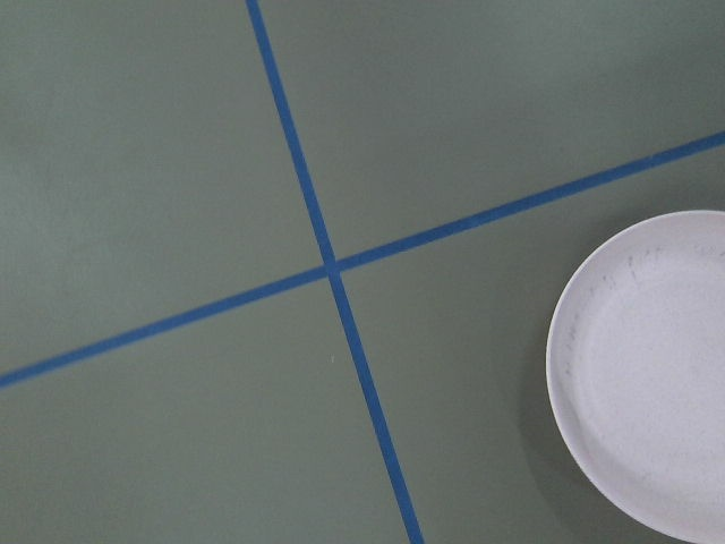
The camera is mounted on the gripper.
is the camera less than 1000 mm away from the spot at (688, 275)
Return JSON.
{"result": true}

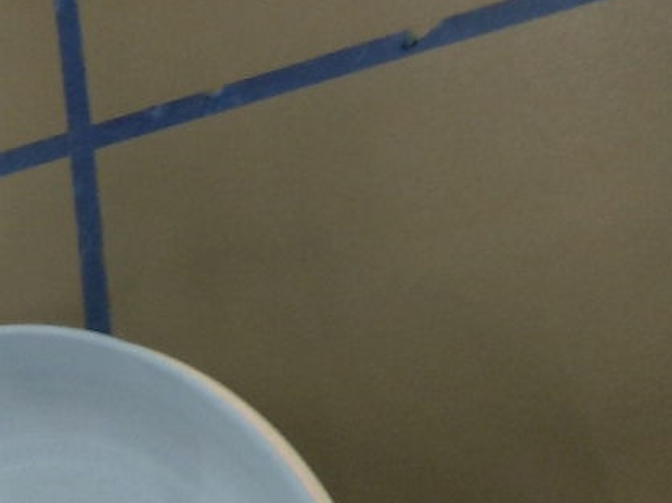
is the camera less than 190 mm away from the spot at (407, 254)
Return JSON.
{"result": false}

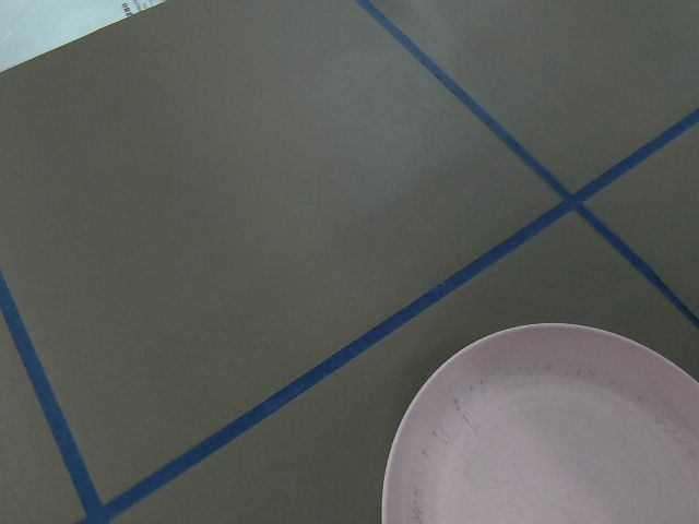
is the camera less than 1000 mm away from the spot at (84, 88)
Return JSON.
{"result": true}

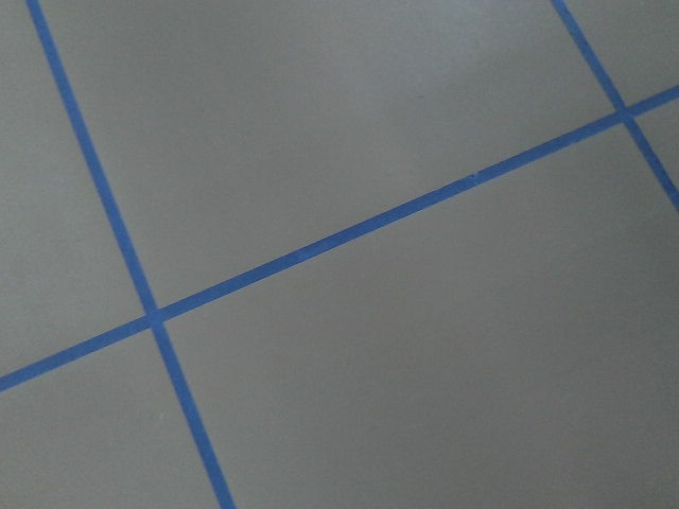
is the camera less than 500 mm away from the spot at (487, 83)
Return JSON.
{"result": true}

